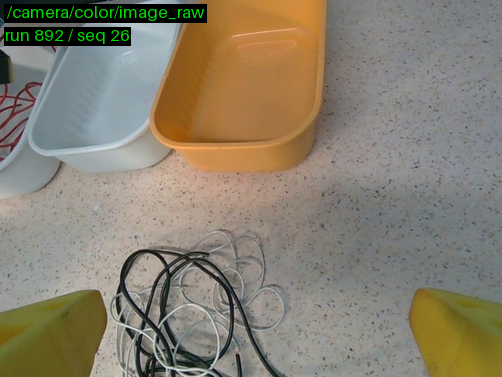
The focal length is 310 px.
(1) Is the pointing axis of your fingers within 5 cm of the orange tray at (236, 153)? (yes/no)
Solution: Yes
